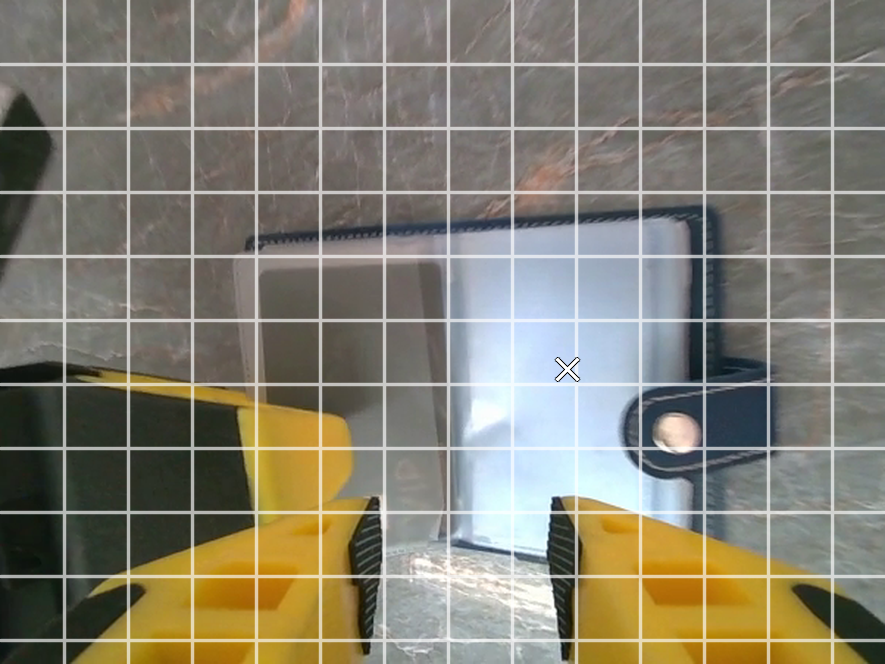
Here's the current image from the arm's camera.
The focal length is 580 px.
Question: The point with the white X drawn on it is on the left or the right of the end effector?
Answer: right

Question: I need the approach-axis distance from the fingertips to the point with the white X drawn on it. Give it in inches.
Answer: 2.7 inches

